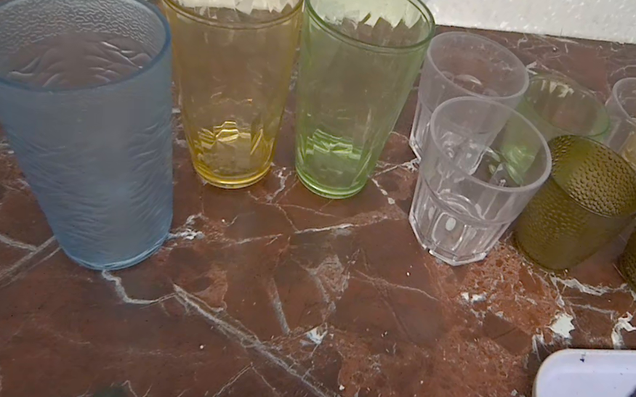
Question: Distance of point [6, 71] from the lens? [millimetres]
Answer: Point [6, 71] sits about 250mm away.

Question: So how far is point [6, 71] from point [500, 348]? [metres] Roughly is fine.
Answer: ~0.31m

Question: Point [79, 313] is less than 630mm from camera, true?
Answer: yes

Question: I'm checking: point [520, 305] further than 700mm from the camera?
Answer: no

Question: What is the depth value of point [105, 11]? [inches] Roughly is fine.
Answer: The camera is 11in from point [105, 11].

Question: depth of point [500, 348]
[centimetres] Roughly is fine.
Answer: Roughly 32cm.

